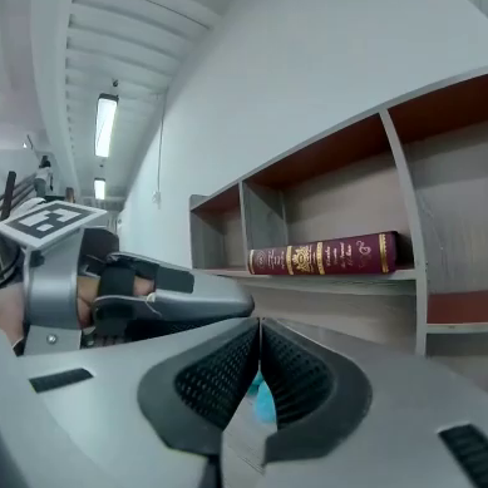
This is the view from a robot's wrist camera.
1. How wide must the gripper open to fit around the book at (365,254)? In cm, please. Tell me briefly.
In reality, the book at (365,254) is 4 centimeters wide.
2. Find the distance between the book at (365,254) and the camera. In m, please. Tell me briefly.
The book at (365,254) appears at a camera distance of 0.20 meters.
